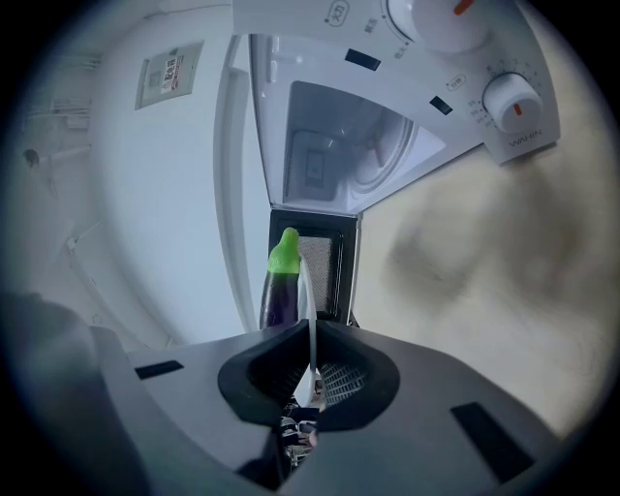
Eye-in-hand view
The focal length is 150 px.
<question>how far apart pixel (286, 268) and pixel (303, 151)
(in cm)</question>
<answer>I get 41.0 cm.</answer>
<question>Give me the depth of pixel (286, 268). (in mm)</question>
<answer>Roughly 119 mm from the viewpoint.</answer>
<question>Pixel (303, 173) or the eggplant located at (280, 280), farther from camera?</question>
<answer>Pixel (303, 173) is farther.</answer>
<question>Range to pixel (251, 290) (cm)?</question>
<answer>The depth is 162.6 cm.</answer>
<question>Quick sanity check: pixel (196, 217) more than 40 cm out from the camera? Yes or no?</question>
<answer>Yes.</answer>
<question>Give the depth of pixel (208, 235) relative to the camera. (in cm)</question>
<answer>Its depth is about 105.3 cm.</answer>
